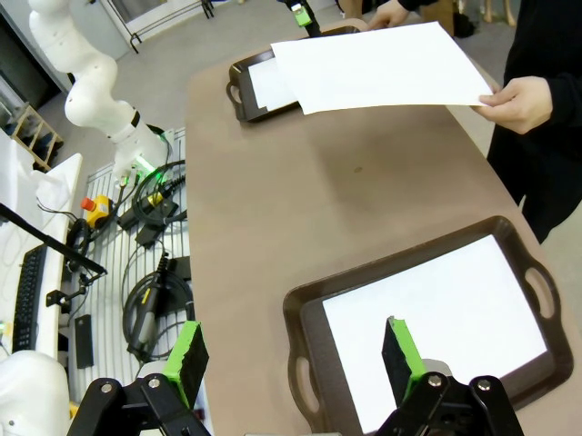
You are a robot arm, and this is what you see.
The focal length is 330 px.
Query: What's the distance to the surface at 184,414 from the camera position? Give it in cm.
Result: 8.0
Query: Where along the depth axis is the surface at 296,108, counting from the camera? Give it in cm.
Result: 73.9
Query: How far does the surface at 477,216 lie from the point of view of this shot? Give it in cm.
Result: 49.6
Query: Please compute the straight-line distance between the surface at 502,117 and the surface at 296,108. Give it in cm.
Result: 48.3
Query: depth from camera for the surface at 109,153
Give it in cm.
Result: 253.5
